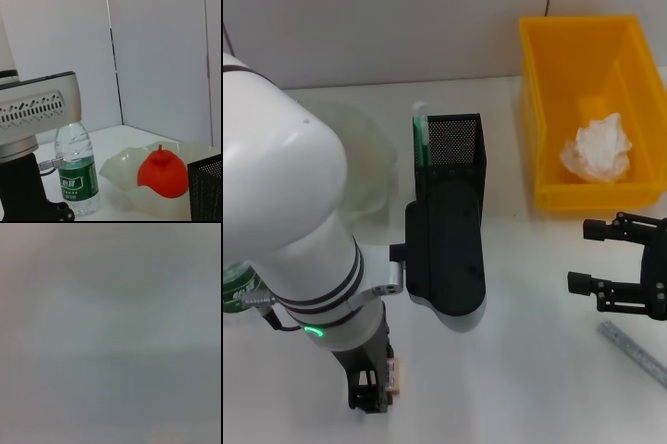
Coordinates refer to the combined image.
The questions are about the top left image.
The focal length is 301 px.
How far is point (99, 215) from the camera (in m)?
0.475
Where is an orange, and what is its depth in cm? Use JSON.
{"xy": [160, 171], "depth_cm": 48.6}
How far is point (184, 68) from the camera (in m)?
0.692
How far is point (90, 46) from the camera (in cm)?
93.6
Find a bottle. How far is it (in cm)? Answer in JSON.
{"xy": [76, 169], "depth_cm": 45.9}
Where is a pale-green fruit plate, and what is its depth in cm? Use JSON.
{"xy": [121, 166], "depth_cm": 56.0}
